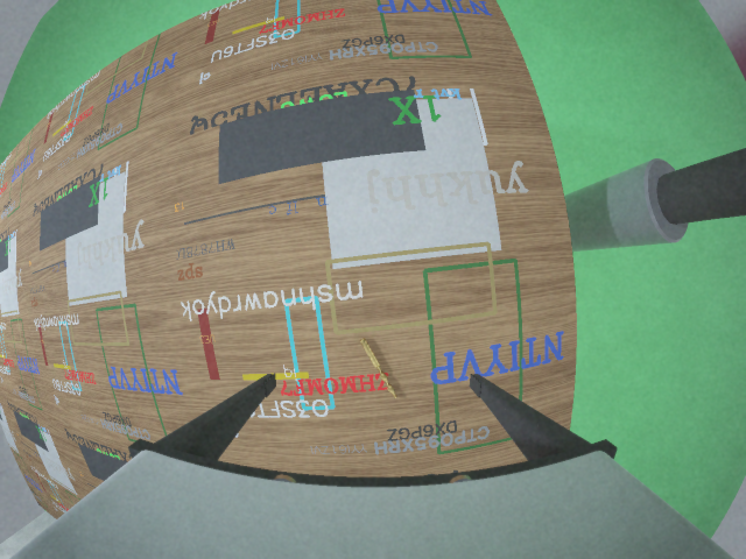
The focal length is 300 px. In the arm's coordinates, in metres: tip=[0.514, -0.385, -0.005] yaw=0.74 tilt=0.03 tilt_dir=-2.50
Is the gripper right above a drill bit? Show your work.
Drill bit: at (377, 366)
Spot straight below the gripper: (376, 339)
Error right in the image ≈ 0.000 m
Error up in the image ≈ -0.021 m
Image right, in the arm's axes = (cos(yaw), sin(yaw)) = (cos(0.74), sin(0.74)) = (0.738, 0.674)
Image up, in the arm's axes = (-sin(yaw), cos(yaw)) = (-0.674, 0.738)
Move = error right · image right + error up · image up = 0.000 · (0.738, 0.674) + (-0.021) · (-0.674, 0.738) = (0.014, -0.015) m
Target = tip + move = (0.514, -0.385) + (0.014, -0.015) = (0.528, -0.400) m
Distance to move = √(0.014² + (-0.015)²) = 0.021 m
Lined up (within 0.02 m)? 0.021 ≥ 0.02, so no
